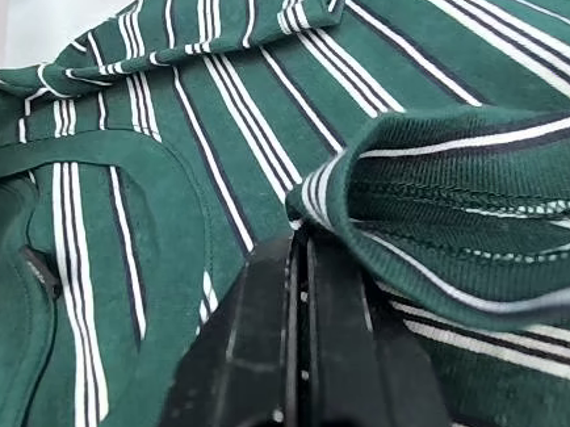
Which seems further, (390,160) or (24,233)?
(24,233)

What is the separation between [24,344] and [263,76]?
13.4 cm

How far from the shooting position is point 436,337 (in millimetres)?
77

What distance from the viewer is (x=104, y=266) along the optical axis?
0.475 feet

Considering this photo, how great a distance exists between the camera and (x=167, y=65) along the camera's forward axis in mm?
197

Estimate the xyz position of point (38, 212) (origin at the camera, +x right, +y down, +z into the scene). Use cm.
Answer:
(-10.5, 0.0, 17.2)

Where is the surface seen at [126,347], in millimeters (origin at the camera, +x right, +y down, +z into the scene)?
(-51, 43, 127)

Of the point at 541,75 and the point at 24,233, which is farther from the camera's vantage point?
the point at 24,233

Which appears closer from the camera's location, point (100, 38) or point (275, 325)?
point (275, 325)

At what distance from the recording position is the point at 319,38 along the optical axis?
0.172 meters

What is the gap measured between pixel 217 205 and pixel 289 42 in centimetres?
8.3

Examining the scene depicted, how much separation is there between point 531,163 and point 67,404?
0.469 ft

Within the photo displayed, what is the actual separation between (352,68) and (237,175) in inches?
2.39

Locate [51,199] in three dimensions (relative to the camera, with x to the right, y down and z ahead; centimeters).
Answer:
(-10.0, -0.6, 17.3)

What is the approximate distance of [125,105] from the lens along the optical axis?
193 millimetres

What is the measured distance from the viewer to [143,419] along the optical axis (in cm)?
11.3

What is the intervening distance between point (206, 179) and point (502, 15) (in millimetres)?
119

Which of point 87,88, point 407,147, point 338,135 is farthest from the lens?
point 87,88

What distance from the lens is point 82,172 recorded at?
17.7 centimetres

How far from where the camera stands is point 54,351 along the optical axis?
13.3 cm

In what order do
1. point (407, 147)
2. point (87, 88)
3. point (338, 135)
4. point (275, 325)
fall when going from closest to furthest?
point (275, 325) < point (407, 147) < point (338, 135) < point (87, 88)

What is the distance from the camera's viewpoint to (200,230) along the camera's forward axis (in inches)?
5.51

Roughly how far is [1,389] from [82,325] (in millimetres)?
32
